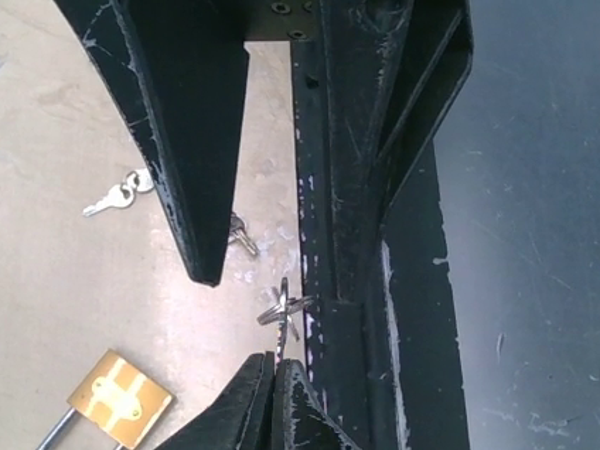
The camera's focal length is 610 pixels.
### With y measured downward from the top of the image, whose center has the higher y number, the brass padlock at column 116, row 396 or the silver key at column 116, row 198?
the brass padlock

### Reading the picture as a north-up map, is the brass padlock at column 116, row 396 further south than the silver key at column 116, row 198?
yes

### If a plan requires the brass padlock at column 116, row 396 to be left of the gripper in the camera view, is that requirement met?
yes

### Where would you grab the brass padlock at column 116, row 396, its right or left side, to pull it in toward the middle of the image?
right

